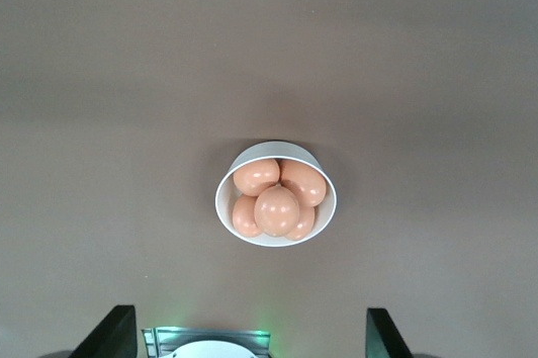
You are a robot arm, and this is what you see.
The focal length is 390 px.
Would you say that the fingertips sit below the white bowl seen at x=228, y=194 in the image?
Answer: Yes.
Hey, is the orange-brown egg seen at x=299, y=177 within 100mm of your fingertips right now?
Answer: No.
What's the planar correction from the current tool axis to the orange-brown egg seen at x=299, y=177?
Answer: Right: 31mm, then up: 32mm.
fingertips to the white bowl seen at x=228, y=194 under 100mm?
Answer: No.
